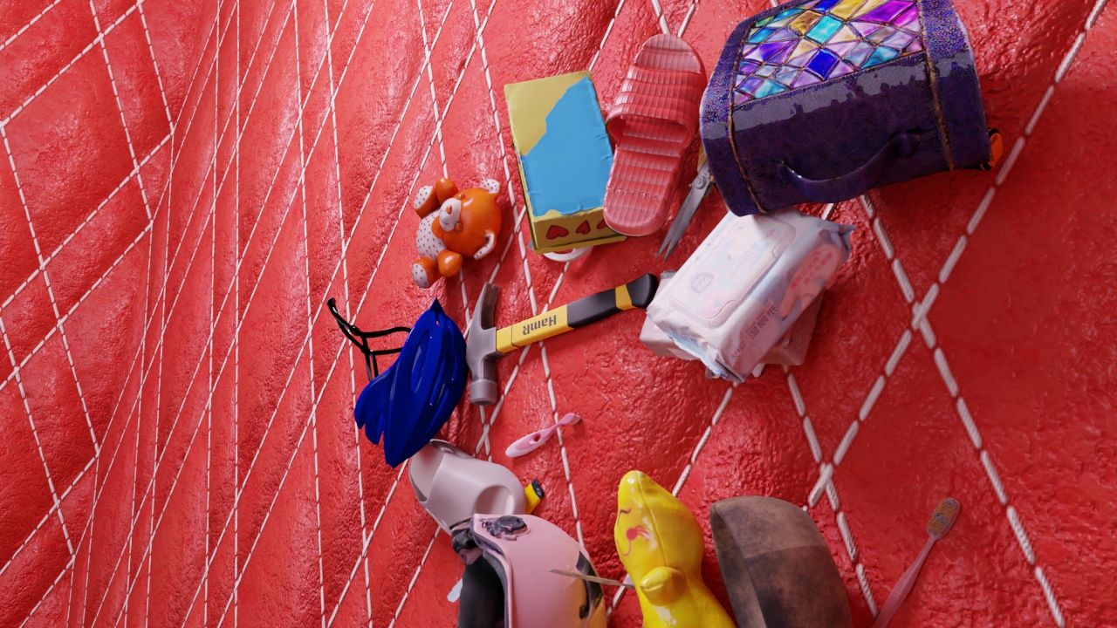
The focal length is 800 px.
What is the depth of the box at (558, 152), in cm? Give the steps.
Edges: (550, 76), (580, 247)
Physical size parallel to the image plane ≈ 21.7 cm
Size in pixels = √((580 − 550)² + (247 − 76)²) = 174 px
Depth = focal length × physical size / size in pixels = 800 × 21.7 / 174 = 99.8 cm
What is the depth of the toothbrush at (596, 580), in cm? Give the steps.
Edges: (550, 569), (634, 587)
Physical size parallel to the image plane ≈ 8.4 cm
Size in pixels = √((634 − 550)² + (587 − 569)²) = 86 px
Depth = focal length × physical size / size in pixels = 800 × 8.4 / 86 = 78.1 cm
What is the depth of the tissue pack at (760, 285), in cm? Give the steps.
Edges: (643, 341), (853, 226)
Physical size parallel to the image plane ≈ 22.2 cm
Size in pixels = √((853 − 643)² + (341 − 226)²) = 239 px
Depth = focal length × physical size / size in pixels = 800 × 22.2 / 239 = 74.3 cm
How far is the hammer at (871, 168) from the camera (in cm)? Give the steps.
Edges: (769, 184), (1002, 135)
Physical size parallel to the image plane ≈ 23.5 cm
Size in pixels = √((1002 − 769)² + (184 − 135)²) = 238 px
Depth = focal length × physical size / size in pixels = 800 × 23.5 / 238 = 79.0 cm
